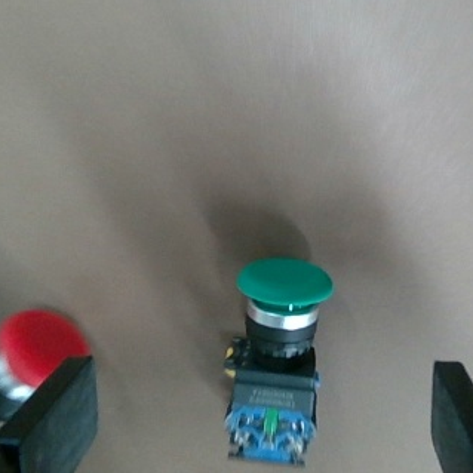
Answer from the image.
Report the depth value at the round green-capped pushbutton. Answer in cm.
around 23 cm
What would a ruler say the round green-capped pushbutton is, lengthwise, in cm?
around 4 cm
